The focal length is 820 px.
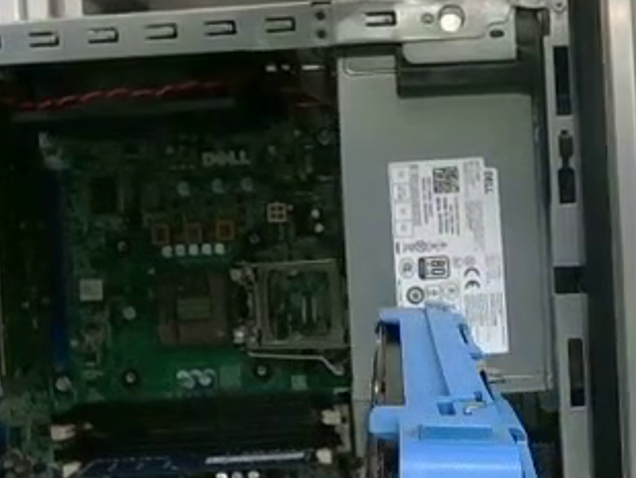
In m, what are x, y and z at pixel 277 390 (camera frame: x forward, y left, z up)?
(0.467, 0.022, -0.086)

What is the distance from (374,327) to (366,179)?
58mm

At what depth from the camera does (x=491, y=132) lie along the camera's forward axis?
315mm

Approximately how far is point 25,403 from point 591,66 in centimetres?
36.0

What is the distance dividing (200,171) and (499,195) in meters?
0.204

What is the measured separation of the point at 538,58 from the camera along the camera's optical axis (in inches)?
12.02

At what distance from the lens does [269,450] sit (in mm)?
458

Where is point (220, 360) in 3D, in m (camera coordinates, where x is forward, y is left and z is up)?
(0.468, 0.054, -0.068)

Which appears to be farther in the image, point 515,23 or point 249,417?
point 249,417

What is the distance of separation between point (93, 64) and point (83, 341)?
20.7cm

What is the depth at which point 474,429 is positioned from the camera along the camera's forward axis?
0.128m

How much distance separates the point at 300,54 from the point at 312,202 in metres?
0.148

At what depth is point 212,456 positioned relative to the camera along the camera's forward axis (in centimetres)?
45.8

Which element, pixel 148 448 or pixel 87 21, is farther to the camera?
pixel 148 448

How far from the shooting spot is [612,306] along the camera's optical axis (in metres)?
0.300

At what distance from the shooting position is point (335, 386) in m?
0.464

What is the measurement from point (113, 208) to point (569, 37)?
27.4 cm

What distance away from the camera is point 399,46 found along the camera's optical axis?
12.07 inches

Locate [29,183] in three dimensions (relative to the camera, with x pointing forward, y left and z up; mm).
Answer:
(441, 150, 29)

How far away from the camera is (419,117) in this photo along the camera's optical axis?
317 mm

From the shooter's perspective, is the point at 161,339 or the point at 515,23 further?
the point at 161,339
